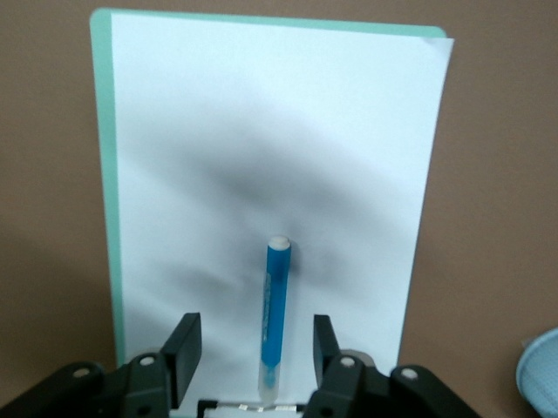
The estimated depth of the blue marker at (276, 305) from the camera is 0.239 meters.
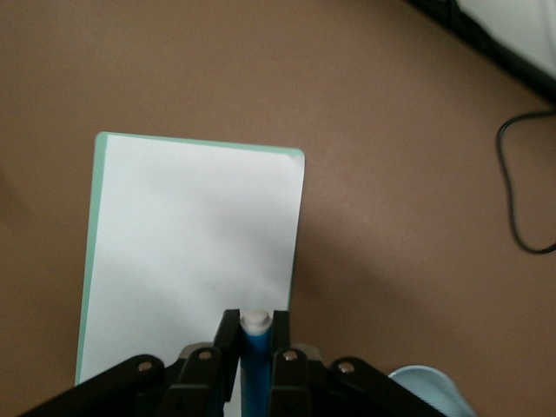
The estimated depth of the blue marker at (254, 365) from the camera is 0.144 meters.
